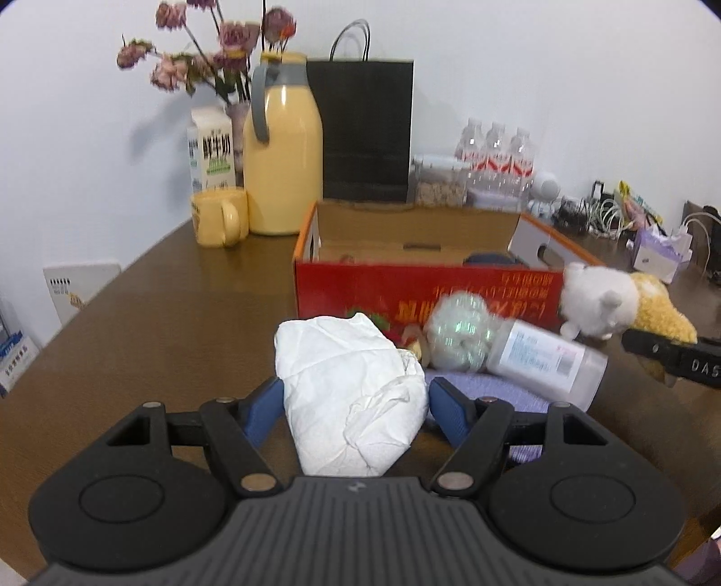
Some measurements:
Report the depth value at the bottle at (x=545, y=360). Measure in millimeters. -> roughly 193 millimeters
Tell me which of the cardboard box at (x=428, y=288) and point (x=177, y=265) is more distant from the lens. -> point (x=177, y=265)
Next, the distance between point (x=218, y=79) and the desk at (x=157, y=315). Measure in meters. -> roughly 0.49 meters
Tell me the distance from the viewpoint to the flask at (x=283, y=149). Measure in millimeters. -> roughly 476 millimeters
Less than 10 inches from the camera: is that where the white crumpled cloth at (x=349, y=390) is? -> yes
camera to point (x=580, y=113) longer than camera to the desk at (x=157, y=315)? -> yes
